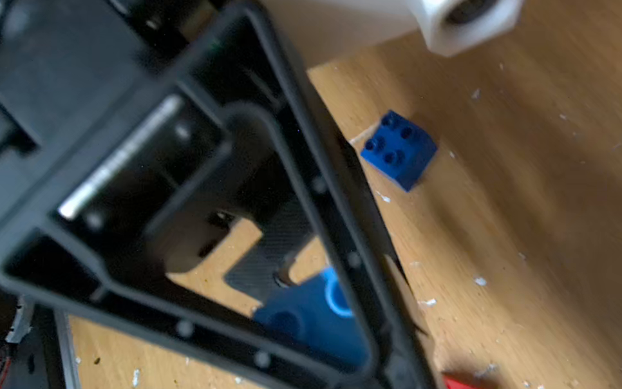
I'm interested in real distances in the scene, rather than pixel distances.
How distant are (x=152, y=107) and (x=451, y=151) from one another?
0.194 m

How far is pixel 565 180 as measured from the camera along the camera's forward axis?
0.201m

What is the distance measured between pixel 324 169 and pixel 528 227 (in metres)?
0.163

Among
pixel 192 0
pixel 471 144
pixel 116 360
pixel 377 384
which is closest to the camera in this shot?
pixel 377 384

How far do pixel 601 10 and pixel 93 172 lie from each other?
10.13 inches

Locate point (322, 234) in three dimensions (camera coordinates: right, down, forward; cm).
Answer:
(0.3, 0.7, 8.4)

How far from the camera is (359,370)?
7.9 cm

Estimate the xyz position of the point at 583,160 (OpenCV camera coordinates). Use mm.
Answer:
(139, -17, 200)

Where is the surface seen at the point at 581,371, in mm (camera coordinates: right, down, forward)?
(121, 74, 167)

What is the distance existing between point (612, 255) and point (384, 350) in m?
0.161

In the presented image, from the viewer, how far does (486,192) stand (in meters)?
0.224

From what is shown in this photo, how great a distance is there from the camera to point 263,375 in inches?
3.28

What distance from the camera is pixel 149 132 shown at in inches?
3.37

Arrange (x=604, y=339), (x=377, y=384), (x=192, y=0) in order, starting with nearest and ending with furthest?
(x=377, y=384)
(x=192, y=0)
(x=604, y=339)

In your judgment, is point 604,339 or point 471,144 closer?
point 604,339

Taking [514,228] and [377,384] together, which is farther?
[514,228]

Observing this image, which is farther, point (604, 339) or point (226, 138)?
point (604, 339)

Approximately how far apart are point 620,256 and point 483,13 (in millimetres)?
132

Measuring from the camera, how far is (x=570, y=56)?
0.223 m

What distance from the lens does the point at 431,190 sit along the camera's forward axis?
0.244 metres

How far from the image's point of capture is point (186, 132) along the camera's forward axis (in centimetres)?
8.8

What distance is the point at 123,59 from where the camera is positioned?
0.089 meters

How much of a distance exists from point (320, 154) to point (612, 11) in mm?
228
